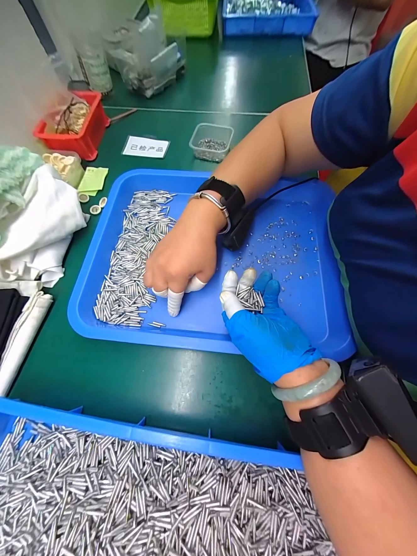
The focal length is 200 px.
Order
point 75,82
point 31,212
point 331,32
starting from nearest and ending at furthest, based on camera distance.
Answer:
point 31,212
point 75,82
point 331,32

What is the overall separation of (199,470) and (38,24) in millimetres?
786

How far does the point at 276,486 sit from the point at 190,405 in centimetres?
11.8

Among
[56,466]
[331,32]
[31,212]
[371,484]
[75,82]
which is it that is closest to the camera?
[371,484]

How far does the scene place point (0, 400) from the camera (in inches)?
8.47

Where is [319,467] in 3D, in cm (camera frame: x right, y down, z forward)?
(8.9, 15.1, 15.7)

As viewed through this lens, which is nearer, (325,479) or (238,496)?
(325,479)

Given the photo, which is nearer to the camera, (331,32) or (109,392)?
(109,392)

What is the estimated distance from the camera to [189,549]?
0.573ft

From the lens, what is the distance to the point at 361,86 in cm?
20.3

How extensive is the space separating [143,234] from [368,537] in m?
0.390

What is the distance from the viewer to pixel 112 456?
8.32 inches

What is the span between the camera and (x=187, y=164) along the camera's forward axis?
424 millimetres

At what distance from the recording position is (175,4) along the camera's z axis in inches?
22.56

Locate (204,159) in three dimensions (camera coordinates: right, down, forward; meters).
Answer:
(-0.009, -0.251, 0.415)

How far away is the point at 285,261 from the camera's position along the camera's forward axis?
0.318 metres

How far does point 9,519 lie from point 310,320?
394 mm

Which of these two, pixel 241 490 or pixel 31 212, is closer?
pixel 241 490

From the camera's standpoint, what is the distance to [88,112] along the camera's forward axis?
411mm

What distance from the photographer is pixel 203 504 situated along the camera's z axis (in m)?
0.190

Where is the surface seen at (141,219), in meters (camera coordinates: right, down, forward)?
(-0.120, -0.104, 0.353)

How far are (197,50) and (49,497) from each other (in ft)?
3.609

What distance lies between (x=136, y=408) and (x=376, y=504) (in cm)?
23.3
